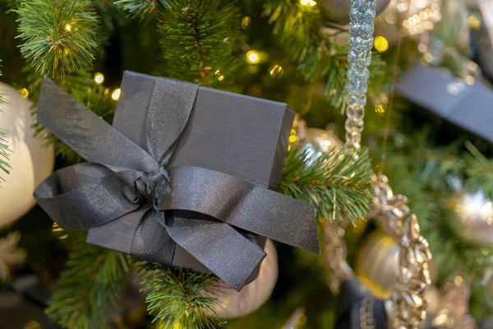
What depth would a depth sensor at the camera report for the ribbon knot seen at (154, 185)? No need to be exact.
35 cm.

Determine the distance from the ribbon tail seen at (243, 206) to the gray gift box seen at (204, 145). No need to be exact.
4 cm.

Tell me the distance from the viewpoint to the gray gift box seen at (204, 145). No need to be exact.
36 cm.

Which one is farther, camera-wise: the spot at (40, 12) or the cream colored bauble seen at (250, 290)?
The cream colored bauble seen at (250, 290).

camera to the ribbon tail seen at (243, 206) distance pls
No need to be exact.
35 cm.

